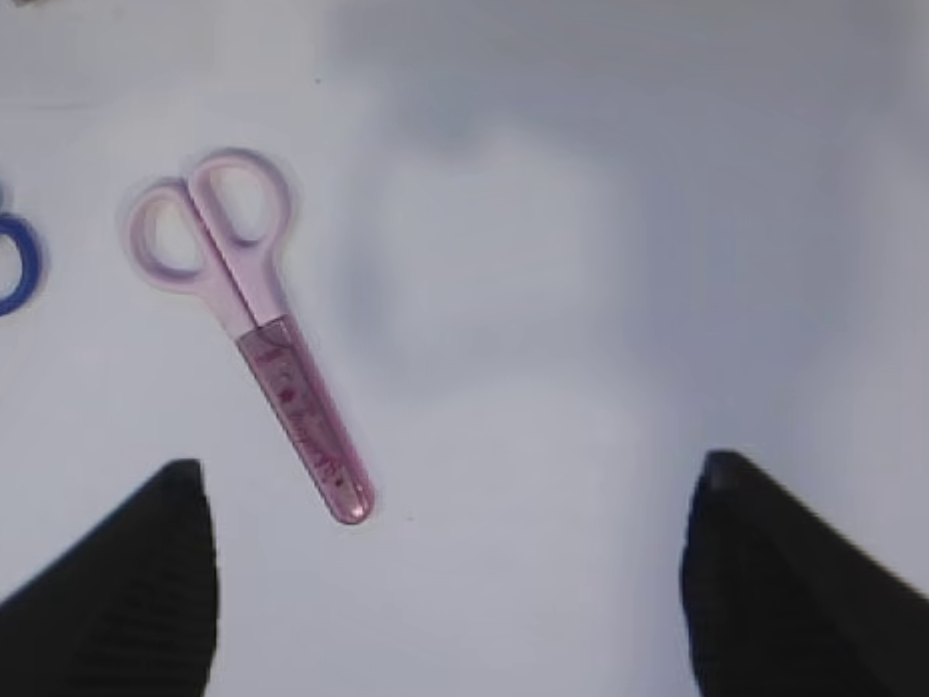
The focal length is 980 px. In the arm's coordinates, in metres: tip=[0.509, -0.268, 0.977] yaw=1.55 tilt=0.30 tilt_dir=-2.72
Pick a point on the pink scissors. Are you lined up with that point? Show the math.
Pink scissors: pixel (253, 337)
Spot straight below the gripper: (511, 266)
Gap right in the picture ≈ -0.081 m
Gap up in the picture ≈ -0.023 m
Picture right, in the arm's axes = (cos(yaw), sin(yaw)) = (cos(1.55), sin(1.55)) = (0.021, 1.000)
Picture up, in the arm's axes = (-sin(yaw), cos(yaw)) = (-1.000, 0.021)
Move = gap right × picture right + gap up × picture up = -0.081 × (0.021, 1.000) + (-0.023) × (-1.000, 0.021) = (0.021, -0.081) m
New position = tip + move = (0.509, -0.268) + (0.021, -0.081) = (0.530, -0.349) m
Distance to move = √(0.021² + (-0.081)²) = 0.084 m
Lined up (within 0.02 m)? 0.084 ≥ 0.02, so no
